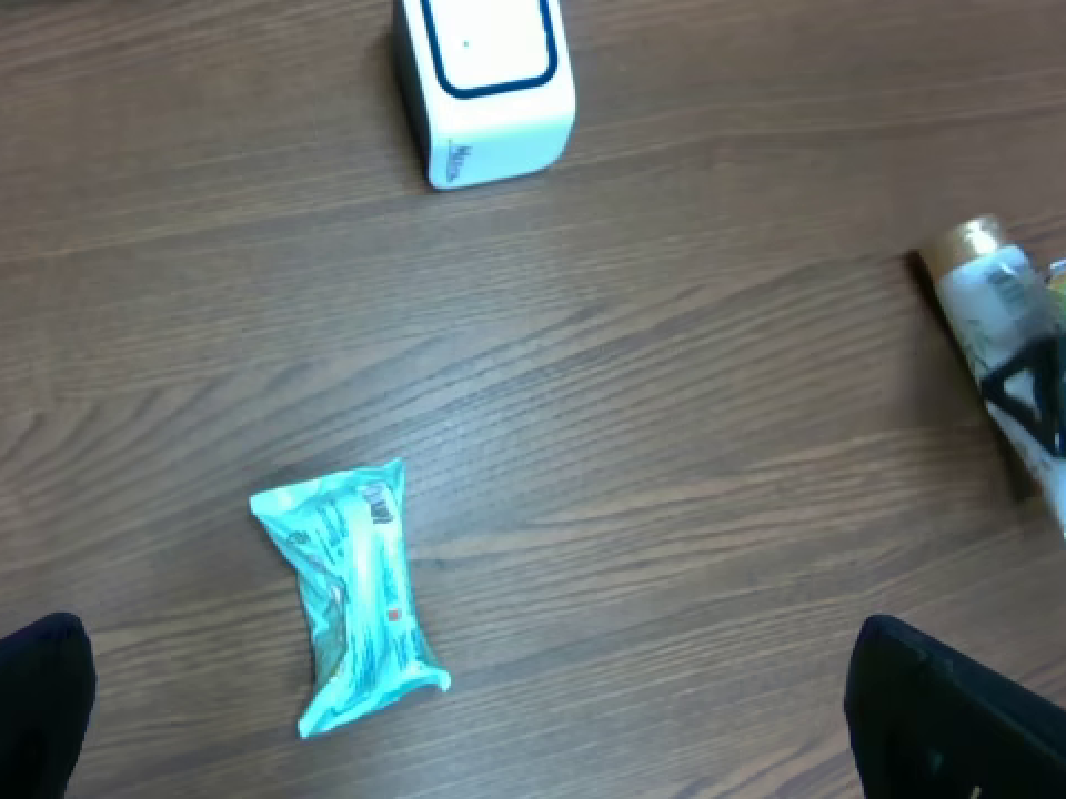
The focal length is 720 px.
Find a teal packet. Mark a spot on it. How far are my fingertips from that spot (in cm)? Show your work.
Where the fingertips would meet: pixel (451, 657), depth ≈ 9.5 cm
Teal packet: pixel (329, 518), depth ≈ 37.8 cm
Ahead = object depth − fingertip depth = 37.8 − 9.5 = 28.3 cm
Right of the fingertips ≈ -6.7 cm
Down from the fingertips ≈ 2.7 cm
Distance = √(ahead² + right² + down²) = √(28.3² + (-6.7)² + 2.7²) = 29.2 cm
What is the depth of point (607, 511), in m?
0.43
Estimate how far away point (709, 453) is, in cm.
44.8
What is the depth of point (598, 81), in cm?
48.9
